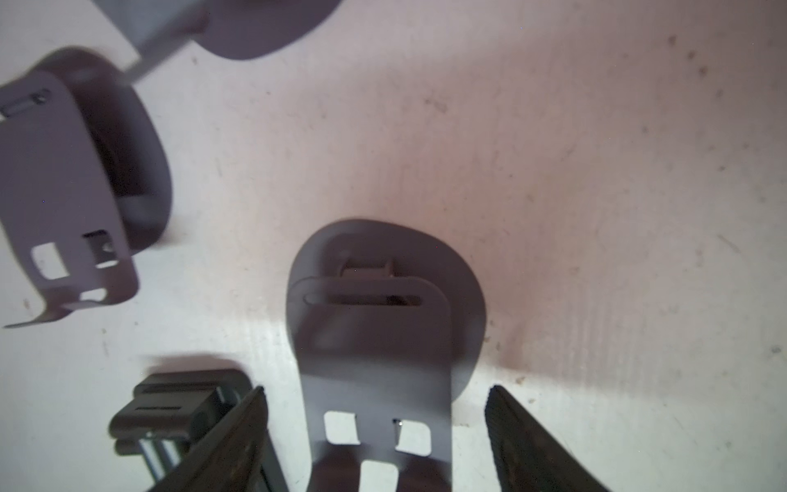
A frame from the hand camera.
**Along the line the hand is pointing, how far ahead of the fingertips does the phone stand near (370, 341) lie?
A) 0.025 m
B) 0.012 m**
B

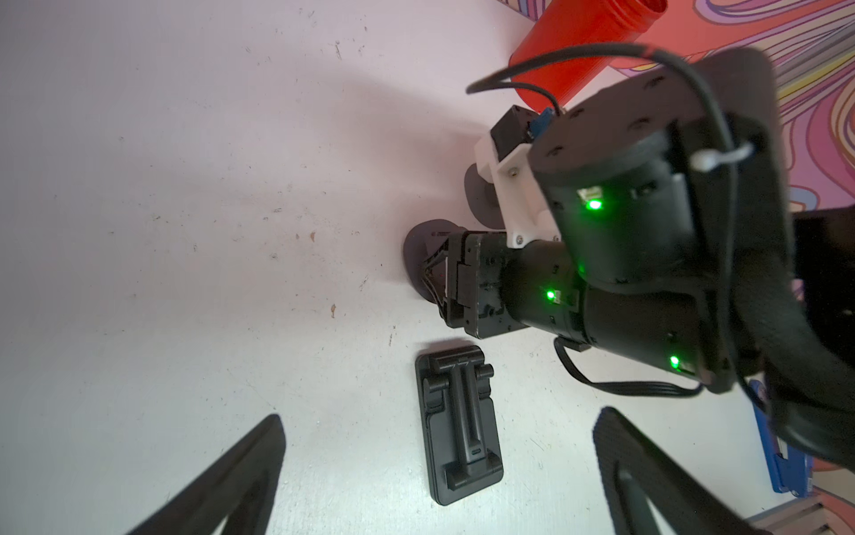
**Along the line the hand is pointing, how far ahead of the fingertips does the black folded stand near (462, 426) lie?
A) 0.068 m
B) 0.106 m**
B

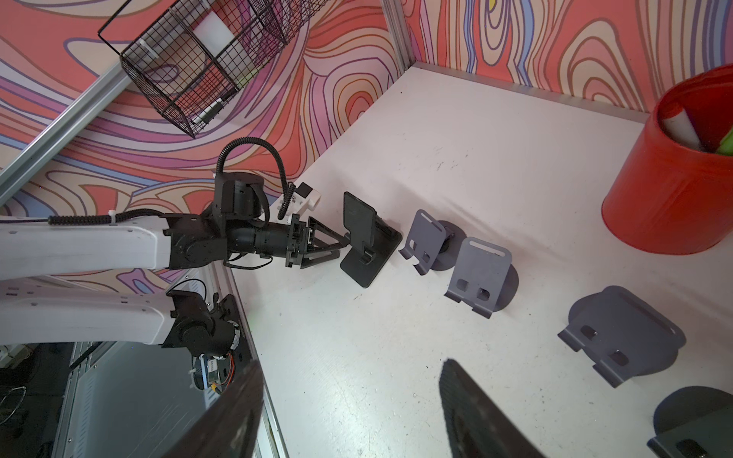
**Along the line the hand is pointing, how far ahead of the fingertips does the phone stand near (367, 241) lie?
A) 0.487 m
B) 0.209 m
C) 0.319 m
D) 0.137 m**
C

